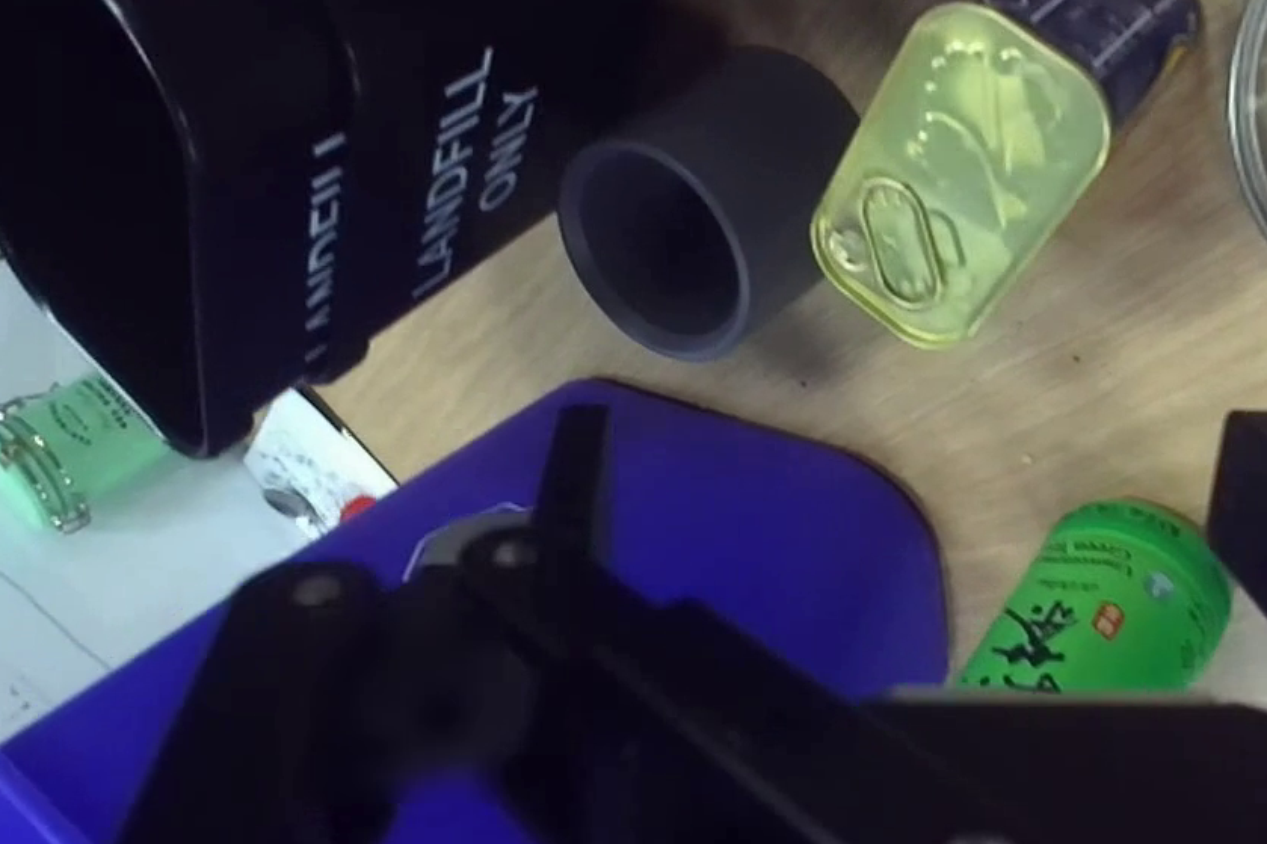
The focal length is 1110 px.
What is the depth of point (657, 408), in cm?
52.2
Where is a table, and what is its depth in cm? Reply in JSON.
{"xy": [1136, 369], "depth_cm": 36.7}
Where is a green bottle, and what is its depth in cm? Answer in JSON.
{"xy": [1094, 610], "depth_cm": 35.1}
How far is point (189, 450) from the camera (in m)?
0.370
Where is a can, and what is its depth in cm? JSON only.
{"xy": [1003, 172], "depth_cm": 27.0}
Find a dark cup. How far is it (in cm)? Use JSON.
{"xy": [776, 165], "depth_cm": 36.7}
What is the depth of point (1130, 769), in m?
0.088
